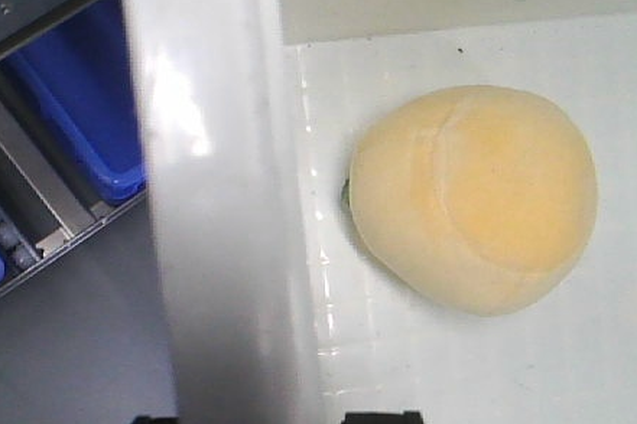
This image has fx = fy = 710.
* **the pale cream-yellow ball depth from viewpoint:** 247 millimeters
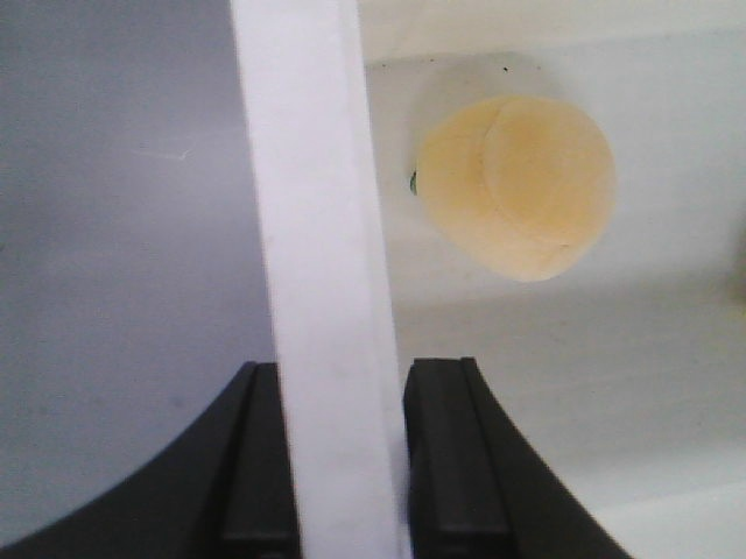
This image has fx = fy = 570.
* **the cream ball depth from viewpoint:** 236 millimeters
